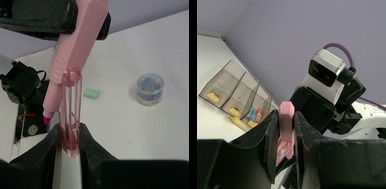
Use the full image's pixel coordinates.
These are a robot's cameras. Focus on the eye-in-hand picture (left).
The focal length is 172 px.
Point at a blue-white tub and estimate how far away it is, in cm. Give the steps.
Location: (150, 89)
Endpoints: (150, 73), (150, 106)
Size in the image = 106 - 73 = 33 px
Real size ≈ 7.7 cm
Depth = focal length · real size / size in the image = 172 · 7.7 / 33 = 40.1 cm
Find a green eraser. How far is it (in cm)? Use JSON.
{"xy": [91, 92], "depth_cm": 47.2}
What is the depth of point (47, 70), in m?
0.611
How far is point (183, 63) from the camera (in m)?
0.453
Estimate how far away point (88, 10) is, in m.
0.076
